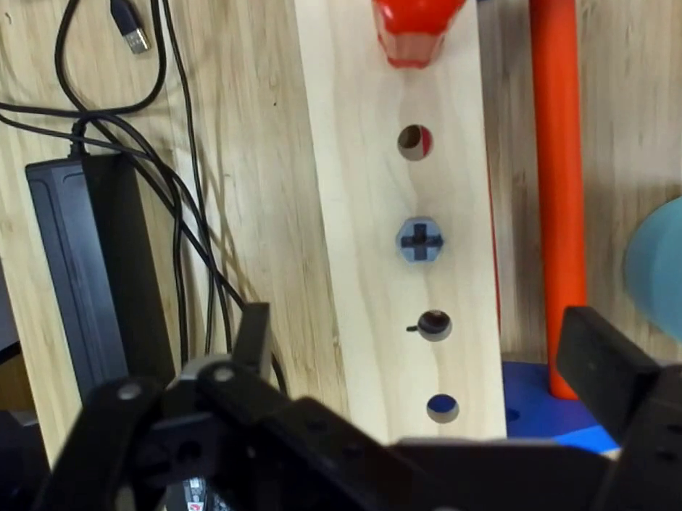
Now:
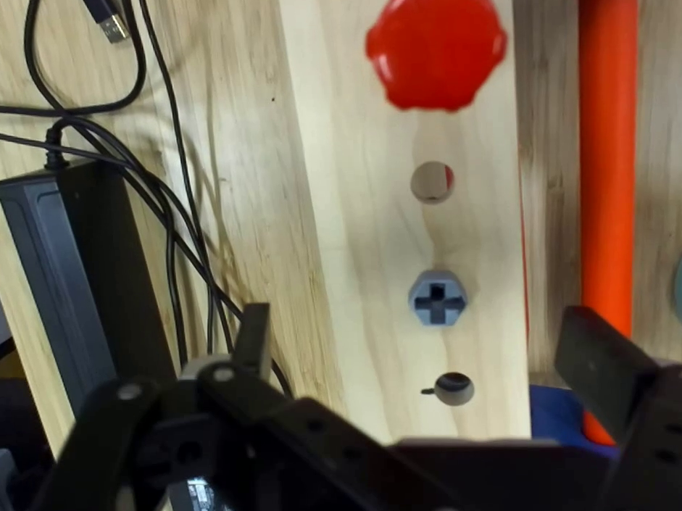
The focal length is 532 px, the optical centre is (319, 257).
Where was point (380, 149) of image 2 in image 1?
[373, 114]
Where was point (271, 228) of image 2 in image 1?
[269, 220]
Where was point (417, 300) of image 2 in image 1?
[403, 240]
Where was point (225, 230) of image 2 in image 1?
[226, 221]
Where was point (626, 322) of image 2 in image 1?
[580, 283]
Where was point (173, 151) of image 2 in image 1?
[183, 150]
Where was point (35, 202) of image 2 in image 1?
[61, 183]
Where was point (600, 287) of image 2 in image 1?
[557, 252]
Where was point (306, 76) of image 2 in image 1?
[313, 54]
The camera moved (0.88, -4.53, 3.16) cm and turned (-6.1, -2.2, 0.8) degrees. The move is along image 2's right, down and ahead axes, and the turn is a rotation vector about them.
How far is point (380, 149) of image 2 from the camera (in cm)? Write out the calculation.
Match in image 1: (373, 114)
Lens distortion: small
With the camera's turn undone = (373, 114) rotated by (6.1, 2.2, -0.8) degrees = (394, 49)
Shift in y = 49 - 149 = -100 px
Pixels from centre = 49 - 257 = -208 px
Depth = (focal length * move down - pixels from centre * move ahead) / shift = (532 * (-4.53) - (-208) * 3.16) / (-100) = (-2409.96 - (-657.28)) / (-100) = -1752.68 / (-100) = 17.5 cm
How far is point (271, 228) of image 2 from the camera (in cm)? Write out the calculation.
Match in image 1: (269, 220)
Lens distortion: small
With the camera's turn undone = (269, 220) rotated by (6.1, 2.2, -0.8) degrees = (288, 163)
Shift in y = 163 - 228 = -65 px
Pixels from centre = 163 - 257 = -94 px
Depth = (focal length * move down - pixels from centre * move ahead) / shift = (532 * (-4.53) - (-94) * 3.16) / (-65) = (-2409.96 - (-297.04)) / (-65) = -2112.92 / (-65) = 32.5 cm
